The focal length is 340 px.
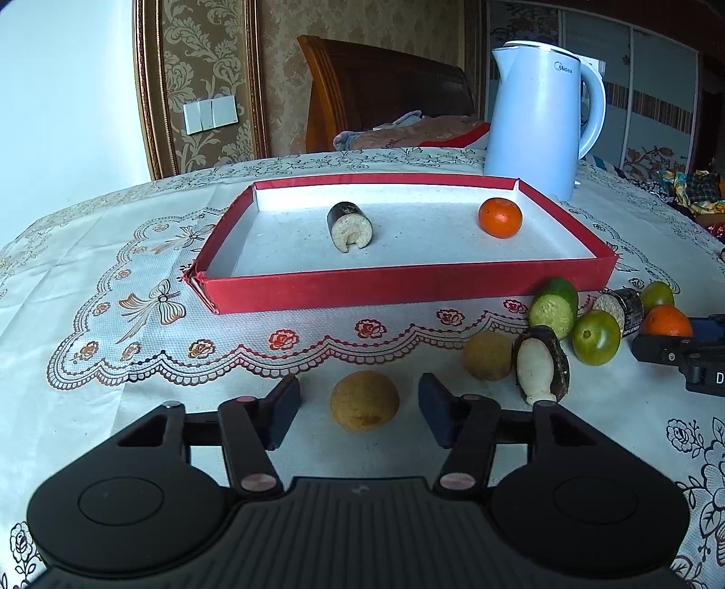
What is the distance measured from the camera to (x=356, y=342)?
0.659ft

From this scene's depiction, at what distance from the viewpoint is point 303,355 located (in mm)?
193

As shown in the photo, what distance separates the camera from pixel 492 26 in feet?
8.24

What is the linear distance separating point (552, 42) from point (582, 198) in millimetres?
3473

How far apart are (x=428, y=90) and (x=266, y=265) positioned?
76.40 inches

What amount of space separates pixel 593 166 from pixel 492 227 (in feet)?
2.29

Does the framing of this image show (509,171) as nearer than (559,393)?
No

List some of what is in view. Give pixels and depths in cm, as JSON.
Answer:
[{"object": "round tan fruit", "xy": [365, 401], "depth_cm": 14.3}, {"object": "red tray", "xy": [408, 290], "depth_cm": 21.8}]

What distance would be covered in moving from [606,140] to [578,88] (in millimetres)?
3376

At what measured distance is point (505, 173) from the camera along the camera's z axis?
1.456 feet

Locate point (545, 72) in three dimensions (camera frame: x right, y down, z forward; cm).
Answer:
(25.4, -31.3, 33.3)

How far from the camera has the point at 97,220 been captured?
40.4 cm

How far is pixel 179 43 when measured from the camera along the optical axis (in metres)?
0.61

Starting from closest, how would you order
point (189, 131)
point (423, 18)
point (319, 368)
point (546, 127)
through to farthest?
point (319, 368)
point (546, 127)
point (189, 131)
point (423, 18)

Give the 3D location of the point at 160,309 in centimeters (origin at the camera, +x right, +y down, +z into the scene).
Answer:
(-14.8, 0.6, 22.2)

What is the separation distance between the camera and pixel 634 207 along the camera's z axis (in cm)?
44.4

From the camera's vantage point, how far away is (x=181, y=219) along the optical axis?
0.37 meters

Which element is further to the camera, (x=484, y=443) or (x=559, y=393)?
(x=559, y=393)
